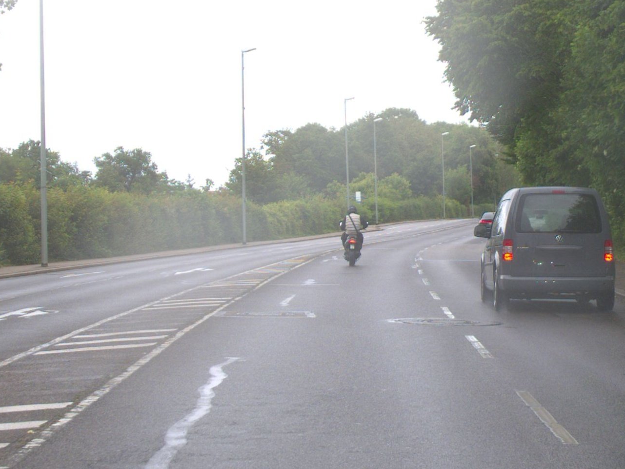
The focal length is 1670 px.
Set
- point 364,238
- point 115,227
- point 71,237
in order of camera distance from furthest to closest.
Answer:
1. point 115,227
2. point 71,237
3. point 364,238

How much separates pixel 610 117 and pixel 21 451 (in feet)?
121

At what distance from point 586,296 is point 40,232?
2993 cm

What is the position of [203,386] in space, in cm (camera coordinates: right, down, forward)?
(-86, 119, 1324)

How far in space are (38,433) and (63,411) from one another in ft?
4.16

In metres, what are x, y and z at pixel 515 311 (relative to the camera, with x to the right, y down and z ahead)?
(2.67, 1.00, 22.01)

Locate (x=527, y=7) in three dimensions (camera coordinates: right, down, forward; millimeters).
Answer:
(6564, -6876, 50866)

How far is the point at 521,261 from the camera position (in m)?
23.6

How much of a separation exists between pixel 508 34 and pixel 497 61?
4.83 ft

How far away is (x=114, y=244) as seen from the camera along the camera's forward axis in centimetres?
6256

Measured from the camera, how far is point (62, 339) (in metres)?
17.2

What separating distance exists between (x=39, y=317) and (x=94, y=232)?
39621 millimetres

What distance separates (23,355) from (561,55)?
37.9 metres

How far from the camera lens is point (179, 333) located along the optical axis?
58.8 ft

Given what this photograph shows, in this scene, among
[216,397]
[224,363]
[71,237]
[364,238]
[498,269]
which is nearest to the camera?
[216,397]

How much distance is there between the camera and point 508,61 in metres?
52.5

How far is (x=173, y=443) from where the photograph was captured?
32.1 feet

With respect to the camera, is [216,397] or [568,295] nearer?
[216,397]

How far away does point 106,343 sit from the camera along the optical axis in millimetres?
16601

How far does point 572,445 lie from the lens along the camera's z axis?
32.6ft

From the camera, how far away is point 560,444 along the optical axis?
9.94m

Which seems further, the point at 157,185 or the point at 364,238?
the point at 157,185

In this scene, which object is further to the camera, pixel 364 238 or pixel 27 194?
pixel 27 194
